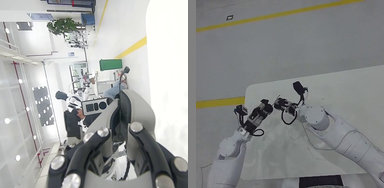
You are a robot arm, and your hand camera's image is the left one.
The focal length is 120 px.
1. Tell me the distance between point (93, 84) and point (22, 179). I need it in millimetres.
Approx. 5210 millimetres.
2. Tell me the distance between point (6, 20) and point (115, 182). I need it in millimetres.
Approx. 6095 millimetres.
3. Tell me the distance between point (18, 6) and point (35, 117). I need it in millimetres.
Approx. 4620 millimetres.
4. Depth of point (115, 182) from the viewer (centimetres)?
Approx. 5.9 centimetres.
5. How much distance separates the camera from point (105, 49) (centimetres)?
Approx. 382.7 centimetres.
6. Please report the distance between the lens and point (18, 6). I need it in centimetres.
Approx. 435.9 centimetres.
